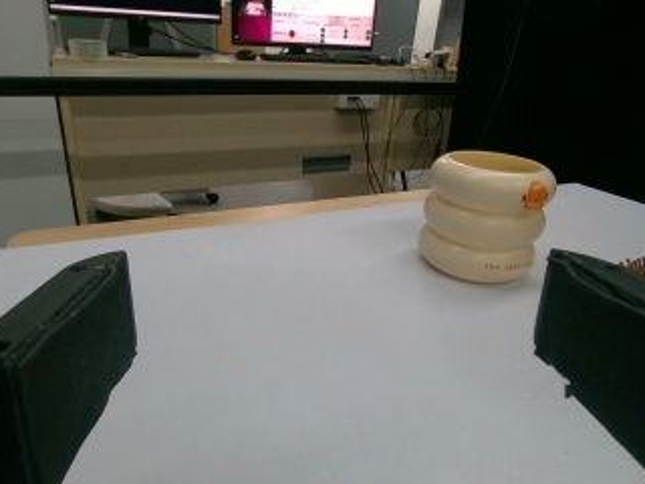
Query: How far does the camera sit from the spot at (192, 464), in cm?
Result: 20.1 cm
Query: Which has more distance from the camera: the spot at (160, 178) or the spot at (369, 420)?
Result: The spot at (160, 178)
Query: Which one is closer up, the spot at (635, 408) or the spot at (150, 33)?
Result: The spot at (635, 408)
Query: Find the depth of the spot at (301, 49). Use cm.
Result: 179.3 cm
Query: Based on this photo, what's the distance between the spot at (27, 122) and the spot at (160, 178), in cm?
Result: 41.7 cm
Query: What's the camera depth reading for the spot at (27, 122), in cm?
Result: 116.8 cm
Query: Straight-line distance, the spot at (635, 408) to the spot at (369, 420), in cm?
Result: 18.3 cm
